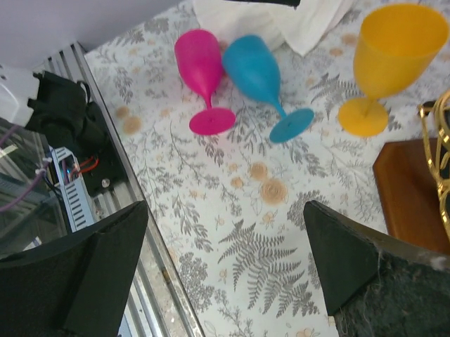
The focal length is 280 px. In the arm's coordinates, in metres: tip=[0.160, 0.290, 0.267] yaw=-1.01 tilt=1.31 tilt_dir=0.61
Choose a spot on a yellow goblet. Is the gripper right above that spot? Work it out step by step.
Yellow goblet: at (402, 35)
Spot straight below the gripper: (262, 262)
Error right in the picture ~ 0.184 m
Error up in the picture ~ 0.229 m
Picture right, in the arm's axes = (cos(yaw), sin(yaw)) = (cos(-1.01), sin(-1.01)) = (0.532, -0.847)
Picture up, in the arm's axes = (-sin(yaw), cos(yaw)) = (0.847, 0.532)
Move = error right * picture right + error up * picture up = 0.184 * (0.532, -0.847) + 0.229 * (0.847, 0.532) = (0.292, -0.034) m
New position = tip + move = (0.160, 0.290) + (0.292, -0.034) = (0.452, 0.256) m
Length of the move = sqrt(0.292**2 + (-0.034)**2) = 0.294 m
Lined up (within 0.02 m)? 0.294 >= 0.02, so no
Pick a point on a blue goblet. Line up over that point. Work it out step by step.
Blue goblet: at (249, 62)
Spot straight below the gripper: (262, 262)
Error right in the picture ~ 0.000 m
Error up in the picture ~ 0.288 m
Picture right, in the arm's axes = (cos(yaw), sin(yaw)) = (cos(-1.01), sin(-1.01)) = (0.532, -0.847)
Picture up, in the arm's axes = (-sin(yaw), cos(yaw)) = (0.847, 0.532)
Move = error right * picture right + error up * picture up = 0.000 * (0.532, -0.847) + 0.288 * (0.847, 0.532) = (0.244, 0.153) m
New position = tip + move = (0.160, 0.290) + (0.244, 0.153) = (0.404, 0.443) m
Length of the move = sqrt(0.244**2 + 0.153**2) = 0.288 m
Lined up before moving (within 0.02 m)? 0.288 >= 0.02, so no
